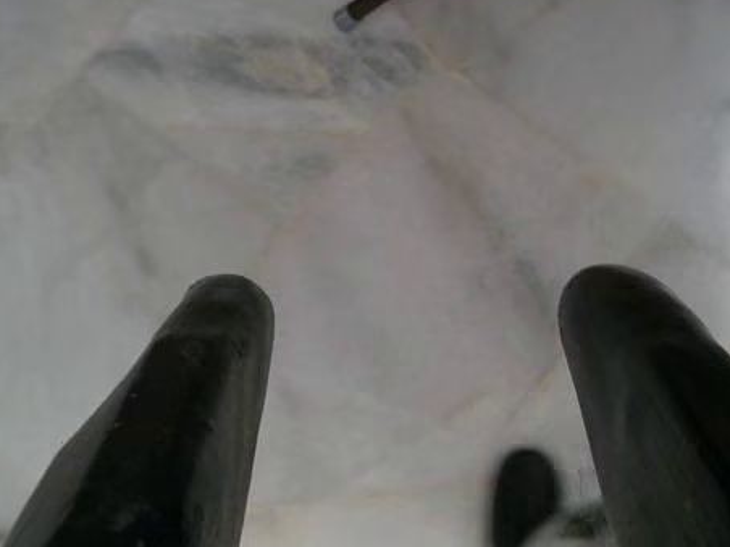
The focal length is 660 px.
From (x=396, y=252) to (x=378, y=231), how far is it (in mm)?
30

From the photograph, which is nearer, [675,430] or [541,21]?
[675,430]

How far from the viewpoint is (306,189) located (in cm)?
70.7

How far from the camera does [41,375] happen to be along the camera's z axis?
70.5 cm

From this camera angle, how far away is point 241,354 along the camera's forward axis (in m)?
0.079

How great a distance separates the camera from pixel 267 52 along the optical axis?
748 millimetres

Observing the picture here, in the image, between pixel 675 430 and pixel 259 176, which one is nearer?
pixel 675 430

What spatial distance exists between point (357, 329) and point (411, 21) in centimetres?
35.2

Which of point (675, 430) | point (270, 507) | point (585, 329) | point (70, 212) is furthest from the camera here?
point (70, 212)

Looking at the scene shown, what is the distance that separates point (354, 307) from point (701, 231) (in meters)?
0.361

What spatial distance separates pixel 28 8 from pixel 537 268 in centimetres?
70.2

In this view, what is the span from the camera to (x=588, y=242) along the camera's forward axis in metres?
0.663

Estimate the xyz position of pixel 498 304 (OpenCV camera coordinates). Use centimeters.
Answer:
(13.5, 3.1, 66.1)

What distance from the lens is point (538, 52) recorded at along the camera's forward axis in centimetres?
70.8

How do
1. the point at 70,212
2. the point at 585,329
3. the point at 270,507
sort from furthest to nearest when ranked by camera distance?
the point at 70,212 → the point at 270,507 → the point at 585,329

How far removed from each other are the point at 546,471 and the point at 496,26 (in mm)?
475

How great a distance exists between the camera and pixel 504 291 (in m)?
0.663

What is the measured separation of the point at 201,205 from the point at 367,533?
0.381m

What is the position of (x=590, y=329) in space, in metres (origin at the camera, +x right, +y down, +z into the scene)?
(0.032, 0.008, 0.093)

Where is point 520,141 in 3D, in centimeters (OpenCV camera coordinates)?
(16.6, -14.1, 69.1)

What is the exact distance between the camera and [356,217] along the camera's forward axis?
69.5 centimetres

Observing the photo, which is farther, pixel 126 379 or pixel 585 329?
pixel 585 329

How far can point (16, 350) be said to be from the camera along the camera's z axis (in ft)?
2.340
